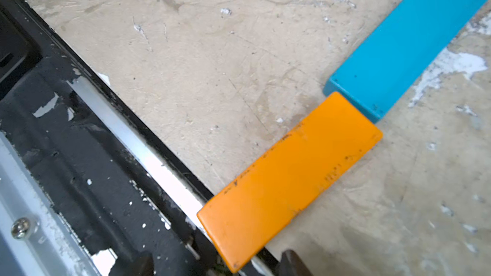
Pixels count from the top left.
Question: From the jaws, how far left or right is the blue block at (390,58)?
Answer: Right: 3.3 inches.

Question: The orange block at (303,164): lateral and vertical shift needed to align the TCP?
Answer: Right: 1.5 inches and up: 0.9 inches.

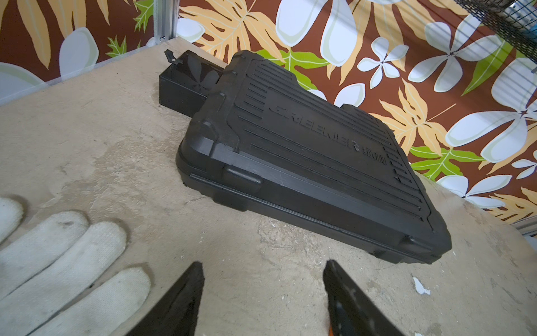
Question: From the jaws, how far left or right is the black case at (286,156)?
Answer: Right: 0.8 inches.

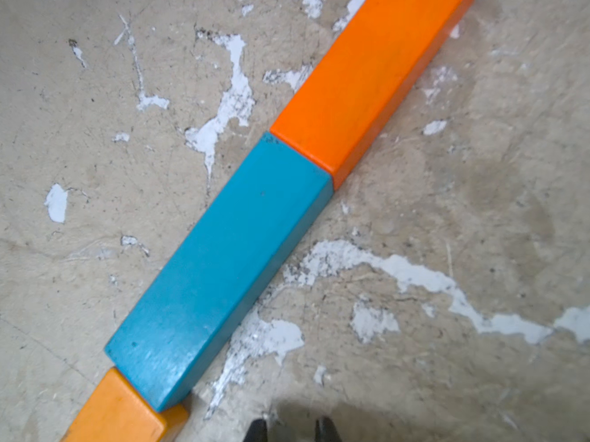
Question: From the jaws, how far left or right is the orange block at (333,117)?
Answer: Right: 0.6 inches.

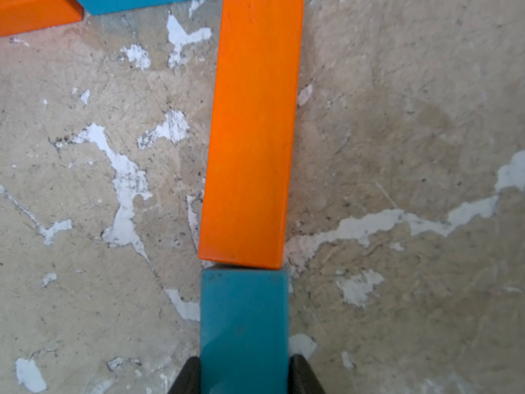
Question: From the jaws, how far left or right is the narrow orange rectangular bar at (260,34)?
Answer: Right: 0.2 inches.

